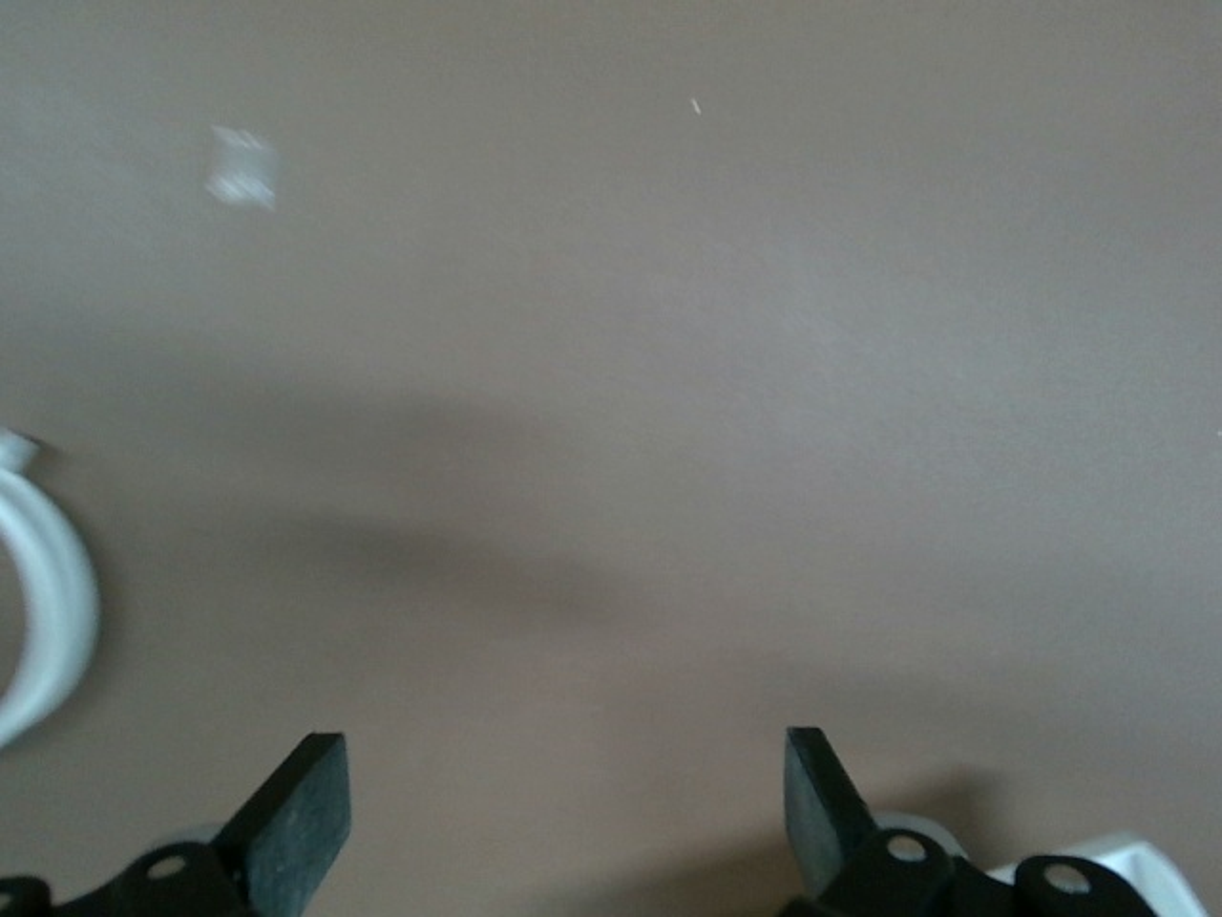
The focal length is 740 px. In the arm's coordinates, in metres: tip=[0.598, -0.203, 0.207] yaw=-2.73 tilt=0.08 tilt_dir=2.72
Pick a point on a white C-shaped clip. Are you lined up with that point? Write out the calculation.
White C-shaped clip: at (44, 545)
Where the gripper would land: (573, 527)
Error right in the picture ≈ -0.252 m
Error up in the picture ≈ 0.003 m
Picture right, in the arm's axes = (cos(yaw), sin(yaw)) = (cos(-2.73), sin(-2.73)) = (-0.916, -0.400)
Picture up, in the arm's axes = (-sin(yaw), cos(yaw)) = (0.400, -0.916)
Move = error right * picture right + error up * picture up = -0.252 * (-0.916, -0.400) + 0.003 * (0.400, -0.916) = (0.232, 0.098) m
New position = tip + move = (0.598, -0.203) + (0.232, 0.098) = (0.830, -0.105) m
Distance to move = sqrt(0.232^2 + 0.098^2) = 0.252 m
Lined up (within 0.02 m)? 0.252 >= 0.02, so no
